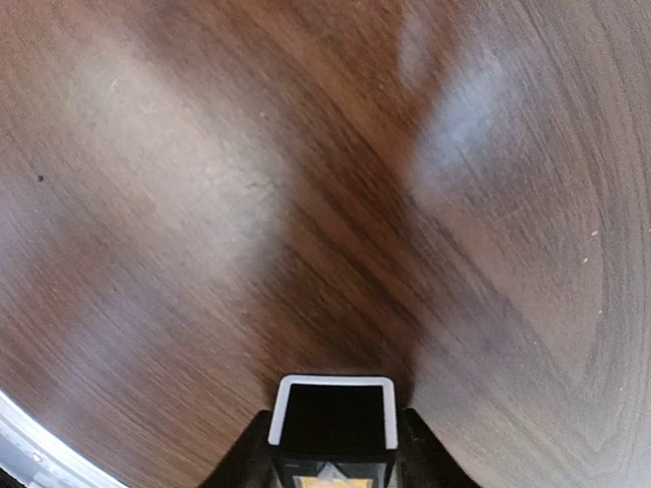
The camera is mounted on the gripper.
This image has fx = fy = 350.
In the photo, the thin white strip at (290, 380) is found to the left of the gripper.
